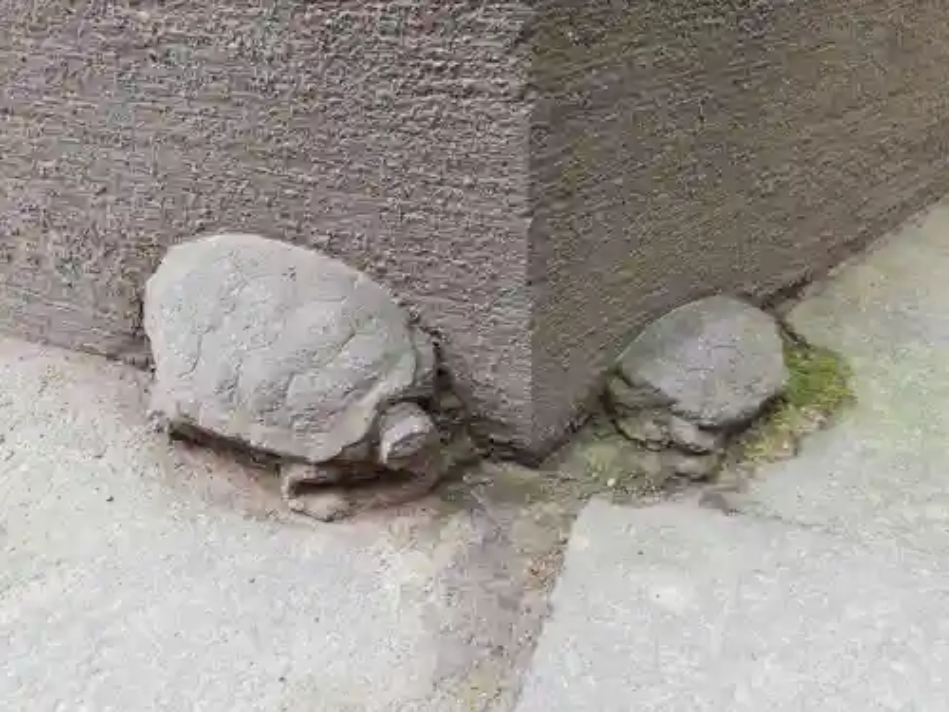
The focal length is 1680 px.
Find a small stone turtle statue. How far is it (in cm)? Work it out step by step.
Position in the image: (297, 371)
Edge pixels: (160, 264), (437, 481)
Span in pixels = √((437 − 160)² + (481 − 264)²) = 352 px
Real span ≈ 20.0 cm
Depth = focal length × real span ÷ span in pixels = 1680 × 20.0 ÷ 352 = 95.5 cm
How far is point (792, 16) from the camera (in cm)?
105.7
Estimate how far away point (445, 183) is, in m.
0.925
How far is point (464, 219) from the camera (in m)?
0.930
